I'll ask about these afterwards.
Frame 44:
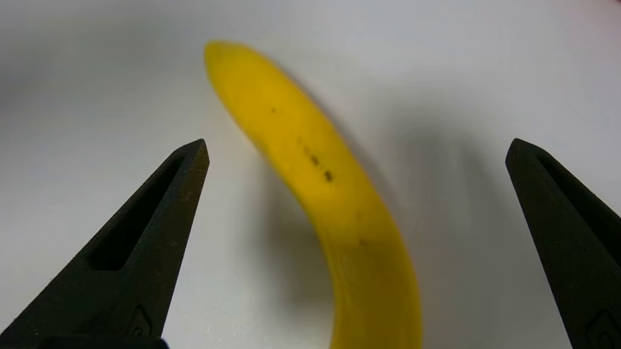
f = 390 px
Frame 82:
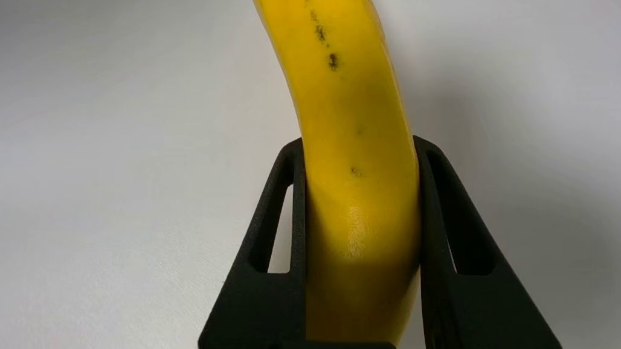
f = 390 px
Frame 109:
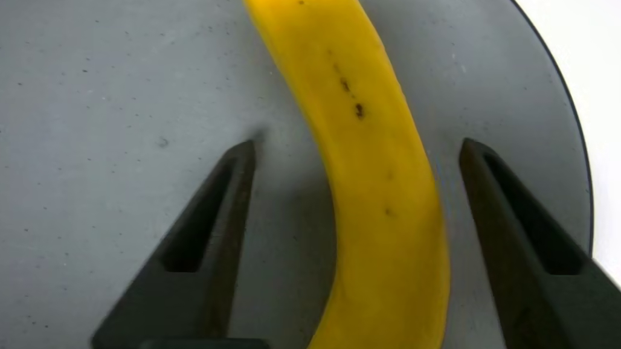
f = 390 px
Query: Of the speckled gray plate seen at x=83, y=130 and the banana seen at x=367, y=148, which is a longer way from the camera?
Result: the speckled gray plate
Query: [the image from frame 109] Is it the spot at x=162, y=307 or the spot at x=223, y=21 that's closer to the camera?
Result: the spot at x=162, y=307
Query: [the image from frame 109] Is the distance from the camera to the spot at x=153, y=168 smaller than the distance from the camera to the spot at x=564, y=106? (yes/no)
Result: yes
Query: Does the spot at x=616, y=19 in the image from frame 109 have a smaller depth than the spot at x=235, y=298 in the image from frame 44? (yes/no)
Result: no
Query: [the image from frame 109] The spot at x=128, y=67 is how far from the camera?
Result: about 15.8 cm
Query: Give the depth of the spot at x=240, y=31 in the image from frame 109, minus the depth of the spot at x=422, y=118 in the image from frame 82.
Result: -2.8 cm
